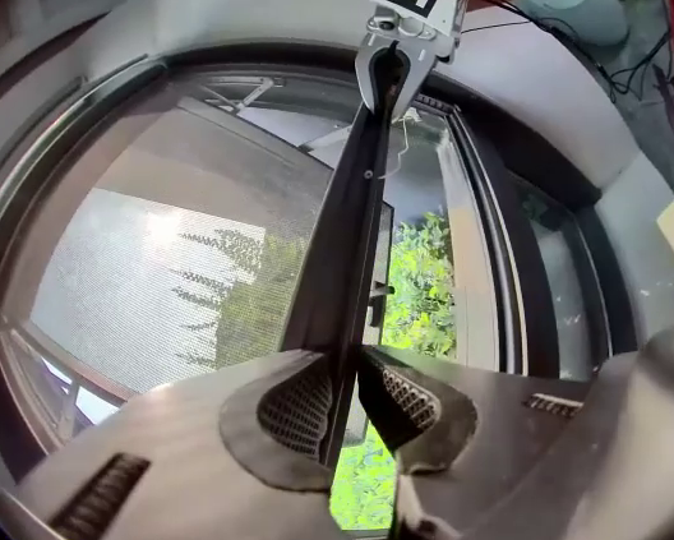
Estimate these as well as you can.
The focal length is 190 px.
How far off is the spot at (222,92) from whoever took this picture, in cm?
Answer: Roughly 34.9 cm.
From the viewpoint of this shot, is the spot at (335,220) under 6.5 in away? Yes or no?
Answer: Yes.
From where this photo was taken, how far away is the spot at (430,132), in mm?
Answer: Close to 372 mm.
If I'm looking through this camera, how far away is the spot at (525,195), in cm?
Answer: Its depth is about 45.1 cm.
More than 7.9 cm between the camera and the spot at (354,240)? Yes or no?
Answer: Yes.
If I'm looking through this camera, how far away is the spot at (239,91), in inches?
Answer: Close to 13.7 in.
